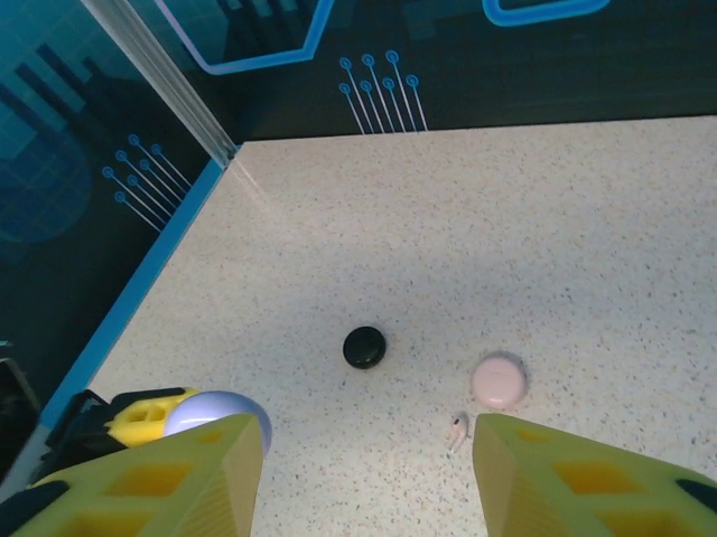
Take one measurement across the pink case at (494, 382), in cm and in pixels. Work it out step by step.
Actual size ≈ 4.8 cm
Opposite edges: (472, 382), (525, 382)
Size in pixels = 525 − 472 = 53 px
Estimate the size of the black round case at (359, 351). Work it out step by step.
Actual size ≈ 4.9 cm
Opposite edges: (348, 363), (380, 332)
Size in pixels = √((380 − 348)² + (363 − 332)²) = 45 px
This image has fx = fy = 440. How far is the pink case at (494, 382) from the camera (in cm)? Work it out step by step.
Distance from the camera = focal length × actual size / size in pixels = 440 × 4.8 / 53 = 39.8 cm
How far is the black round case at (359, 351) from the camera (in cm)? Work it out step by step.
Distance from the camera = focal length × actual size / size in pixels = 440 × 4.9 / 45 = 47.9 cm
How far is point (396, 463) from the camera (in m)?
0.416
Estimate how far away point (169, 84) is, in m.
0.759
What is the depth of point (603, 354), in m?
0.403
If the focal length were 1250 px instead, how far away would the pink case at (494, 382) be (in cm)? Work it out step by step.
Distance from the camera = focal length × actual size / size in pixels = 1250 × 4.8 / 53 = 113.2 cm
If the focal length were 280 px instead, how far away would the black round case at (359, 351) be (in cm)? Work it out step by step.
Distance from the camera = focal length × actual size / size in pixels = 280 × 4.9 / 45 = 30.5 cm
